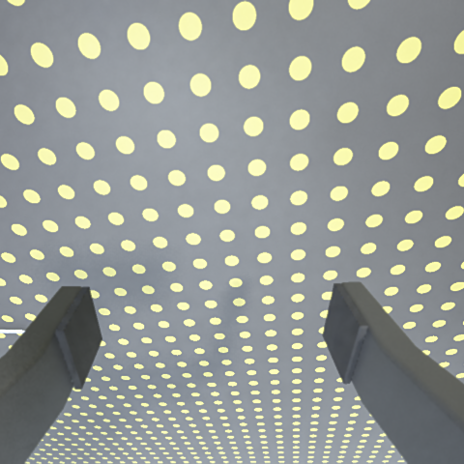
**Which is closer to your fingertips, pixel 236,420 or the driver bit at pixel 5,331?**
driver bit at pixel 5,331

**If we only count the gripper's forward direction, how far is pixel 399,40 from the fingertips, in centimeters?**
5.3

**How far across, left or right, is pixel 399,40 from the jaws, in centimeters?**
right by 7.0

